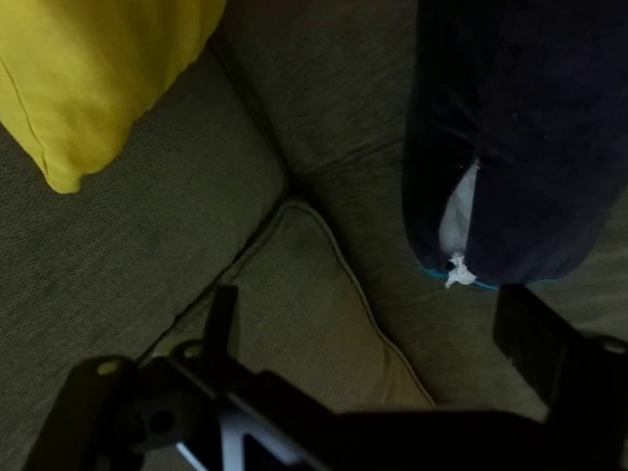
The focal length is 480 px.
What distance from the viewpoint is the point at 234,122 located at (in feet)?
1.499

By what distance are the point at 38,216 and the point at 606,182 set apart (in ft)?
1.300

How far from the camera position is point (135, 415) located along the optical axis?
4.23 inches

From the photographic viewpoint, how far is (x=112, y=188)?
0.344 metres

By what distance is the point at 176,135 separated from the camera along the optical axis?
1.288ft

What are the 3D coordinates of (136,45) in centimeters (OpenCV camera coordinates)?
(-8.6, -9.2, 22.8)

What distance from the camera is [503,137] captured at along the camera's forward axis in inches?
13.29

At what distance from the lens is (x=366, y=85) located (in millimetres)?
476

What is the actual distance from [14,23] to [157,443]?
19.0 cm

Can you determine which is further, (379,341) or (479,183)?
(379,341)

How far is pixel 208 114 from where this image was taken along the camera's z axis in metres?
0.427

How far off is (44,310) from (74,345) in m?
0.035

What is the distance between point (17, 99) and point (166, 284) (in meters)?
0.197

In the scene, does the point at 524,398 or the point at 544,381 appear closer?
the point at 544,381

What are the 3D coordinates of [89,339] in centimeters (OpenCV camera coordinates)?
(-16.4, 7.6, 33.9)

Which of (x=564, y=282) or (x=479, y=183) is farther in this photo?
(x=564, y=282)

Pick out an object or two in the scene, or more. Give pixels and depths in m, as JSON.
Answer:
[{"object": "sausage pillow", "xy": [538, 130], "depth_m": 0.329}]

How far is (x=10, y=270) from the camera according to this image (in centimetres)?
30.1
